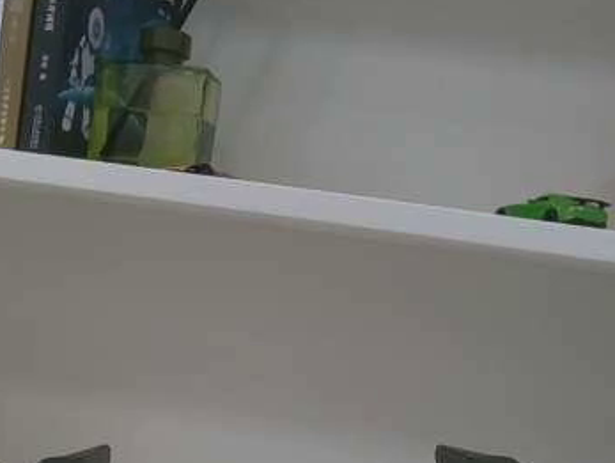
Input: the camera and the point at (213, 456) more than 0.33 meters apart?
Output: Yep
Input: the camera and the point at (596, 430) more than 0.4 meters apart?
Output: Yep
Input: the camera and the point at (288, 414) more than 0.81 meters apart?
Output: Nope
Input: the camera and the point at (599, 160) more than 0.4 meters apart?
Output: Yep
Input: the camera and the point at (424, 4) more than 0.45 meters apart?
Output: Yep
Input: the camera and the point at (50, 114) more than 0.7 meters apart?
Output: Nope
